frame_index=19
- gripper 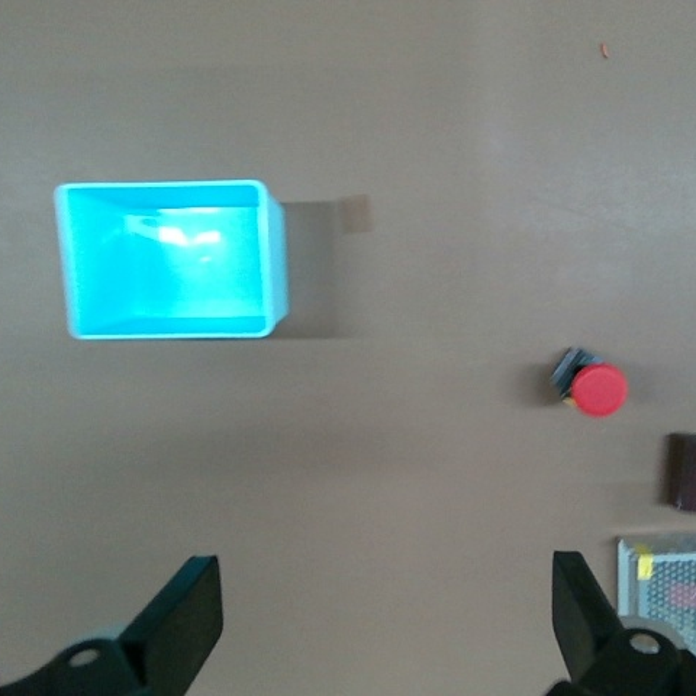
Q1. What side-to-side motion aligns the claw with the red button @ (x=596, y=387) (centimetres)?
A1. 12.9 centimetres to the right

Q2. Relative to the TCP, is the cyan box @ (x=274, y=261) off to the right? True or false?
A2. false

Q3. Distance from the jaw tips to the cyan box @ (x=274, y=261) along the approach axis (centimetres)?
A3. 25.9 centimetres

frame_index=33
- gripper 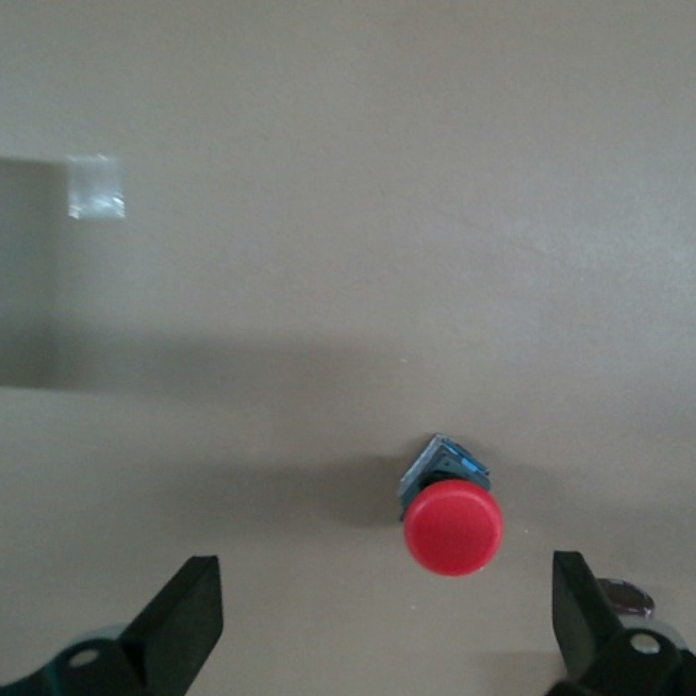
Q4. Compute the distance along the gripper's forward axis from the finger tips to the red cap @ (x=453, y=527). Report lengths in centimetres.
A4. 5.2 centimetres

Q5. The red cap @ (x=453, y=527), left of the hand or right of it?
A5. right

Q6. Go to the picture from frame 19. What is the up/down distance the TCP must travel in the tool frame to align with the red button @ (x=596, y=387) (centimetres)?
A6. 1.9 centimetres up

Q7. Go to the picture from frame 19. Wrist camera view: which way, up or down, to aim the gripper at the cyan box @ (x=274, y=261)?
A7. up

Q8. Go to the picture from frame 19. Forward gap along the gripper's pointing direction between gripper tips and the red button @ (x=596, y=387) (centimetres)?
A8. 22.9 centimetres

